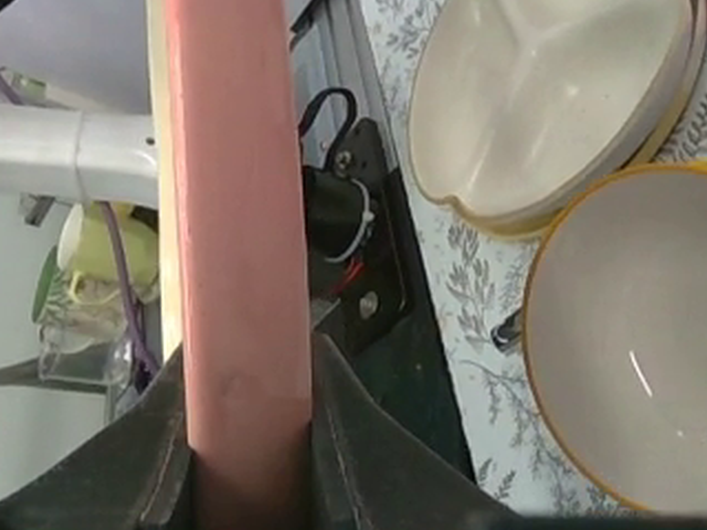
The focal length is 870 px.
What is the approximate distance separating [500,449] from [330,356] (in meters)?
0.384

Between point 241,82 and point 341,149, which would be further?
point 341,149

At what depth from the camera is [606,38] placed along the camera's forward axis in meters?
0.461

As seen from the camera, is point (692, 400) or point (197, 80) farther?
point (692, 400)

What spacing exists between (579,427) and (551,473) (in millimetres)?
159

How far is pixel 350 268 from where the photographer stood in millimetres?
665

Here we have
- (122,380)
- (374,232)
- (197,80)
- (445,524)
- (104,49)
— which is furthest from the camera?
(122,380)

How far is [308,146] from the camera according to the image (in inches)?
31.49

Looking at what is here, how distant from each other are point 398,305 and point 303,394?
0.512 m

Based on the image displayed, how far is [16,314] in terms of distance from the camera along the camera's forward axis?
2485 mm

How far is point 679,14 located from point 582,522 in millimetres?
424

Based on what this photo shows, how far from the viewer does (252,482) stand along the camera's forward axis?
3.64 inches

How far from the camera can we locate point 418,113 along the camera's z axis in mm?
566

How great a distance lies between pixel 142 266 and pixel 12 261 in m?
1.740

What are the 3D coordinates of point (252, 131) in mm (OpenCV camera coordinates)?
(-11, -15, 94)

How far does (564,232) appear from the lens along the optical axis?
308mm

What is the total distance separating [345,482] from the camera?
8.3 centimetres

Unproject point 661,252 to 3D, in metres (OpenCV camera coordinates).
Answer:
(0.100, -0.004, 0.295)

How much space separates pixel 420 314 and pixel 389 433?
1.624 feet

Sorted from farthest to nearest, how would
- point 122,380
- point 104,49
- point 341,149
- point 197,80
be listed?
point 122,380, point 104,49, point 341,149, point 197,80

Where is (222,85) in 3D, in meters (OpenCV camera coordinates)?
(-0.014, -0.020, 0.093)

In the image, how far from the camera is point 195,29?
9.3 cm
